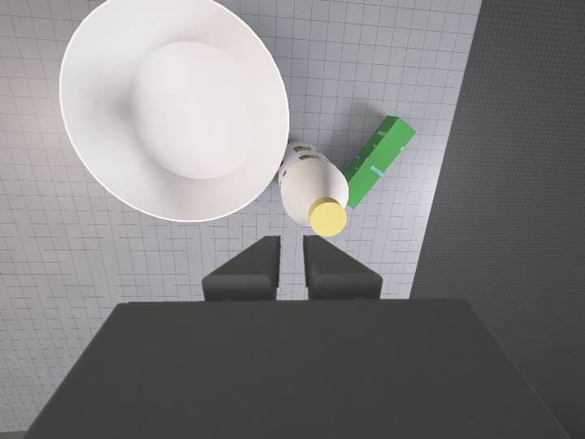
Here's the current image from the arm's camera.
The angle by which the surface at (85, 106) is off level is 72 deg.
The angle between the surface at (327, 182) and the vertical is 27 deg.
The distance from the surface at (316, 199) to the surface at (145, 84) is 27.8 cm.
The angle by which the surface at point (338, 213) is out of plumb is 90 deg.
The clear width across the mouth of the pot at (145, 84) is 22.4 cm.
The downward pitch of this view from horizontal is 67 deg.
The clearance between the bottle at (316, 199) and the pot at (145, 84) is 0.4 cm.
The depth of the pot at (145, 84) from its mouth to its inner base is 8.6 cm.
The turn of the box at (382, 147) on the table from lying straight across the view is 54 deg.
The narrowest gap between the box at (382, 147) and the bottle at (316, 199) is 2.7 cm.
